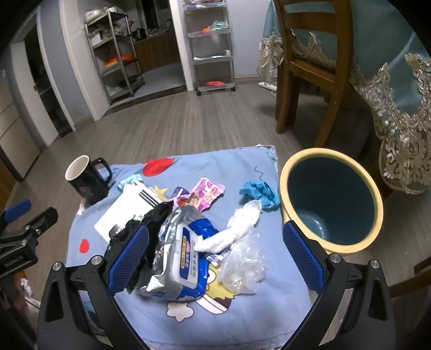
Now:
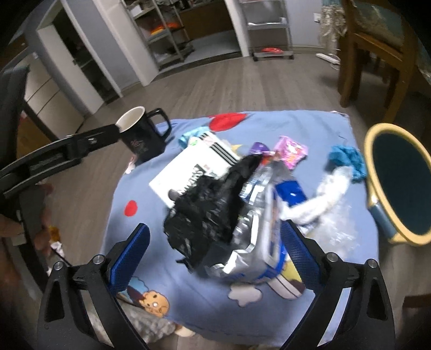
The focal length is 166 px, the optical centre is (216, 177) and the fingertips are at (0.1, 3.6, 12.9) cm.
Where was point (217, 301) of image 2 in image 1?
[159, 318]
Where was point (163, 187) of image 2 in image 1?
[105, 229]
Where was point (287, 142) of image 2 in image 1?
[205, 183]
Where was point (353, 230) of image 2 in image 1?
[257, 255]
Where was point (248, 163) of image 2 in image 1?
[158, 211]
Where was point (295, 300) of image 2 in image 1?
[222, 314]
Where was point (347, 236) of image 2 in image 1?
[251, 261]
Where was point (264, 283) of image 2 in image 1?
[193, 302]
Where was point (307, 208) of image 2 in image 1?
[217, 240]
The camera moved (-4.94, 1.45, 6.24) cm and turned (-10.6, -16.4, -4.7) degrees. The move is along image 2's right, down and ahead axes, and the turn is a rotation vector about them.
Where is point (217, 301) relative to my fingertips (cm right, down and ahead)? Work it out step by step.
Match in image 1: (159, 318)
Lens distortion: too large to triangulate
Depth ≈ 18.1 cm
Right of the camera ≈ 0.2 cm
Down from the camera ≈ 17.0 cm
From the fingertips = (right, down, depth) - fingertips = (0.2, 17.0, 18.1) - (0.1, 3.6, 12.9) = (0.1, 13.4, 5.2) cm
Would closing now pinch that exact spot? no
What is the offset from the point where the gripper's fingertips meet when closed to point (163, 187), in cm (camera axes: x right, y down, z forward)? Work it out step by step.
Match in image 1: (105, 229)
Lens distortion: too large to triangulate
Depth ≈ 22.9 cm
Right of the camera ≈ -7.5 cm
Down from the camera ≈ 1.4 cm
From the fingertips = (right, down, depth) - fingertips = (-7.5, 1.4, 22.9) - (0.1, 3.6, 12.9) = (-7.6, -2.2, 10.0) cm
Would closing now pinch that exact spot? no
